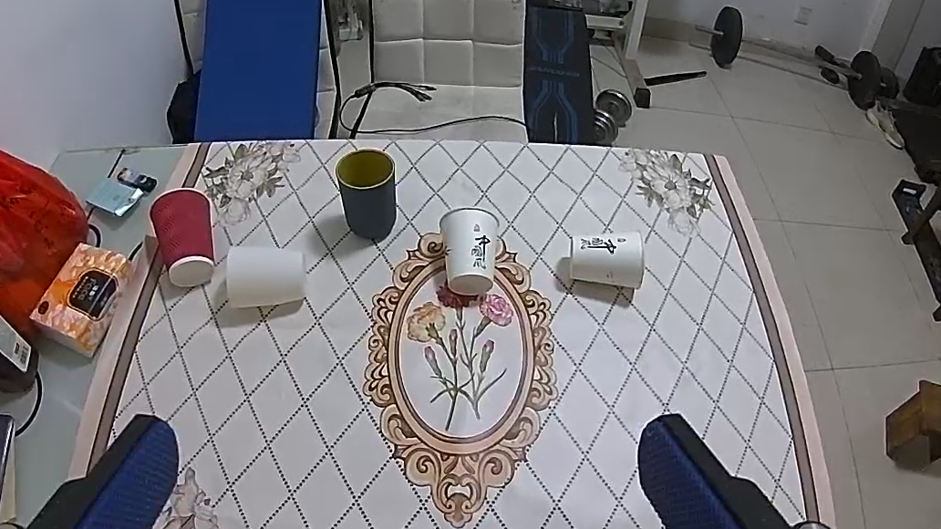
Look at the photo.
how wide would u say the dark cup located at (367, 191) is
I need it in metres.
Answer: 0.065 metres
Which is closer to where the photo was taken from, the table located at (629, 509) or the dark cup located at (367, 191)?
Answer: the table
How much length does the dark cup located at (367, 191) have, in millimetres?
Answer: 115 millimetres
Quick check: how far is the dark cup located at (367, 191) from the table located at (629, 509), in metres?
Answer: 0.455 metres
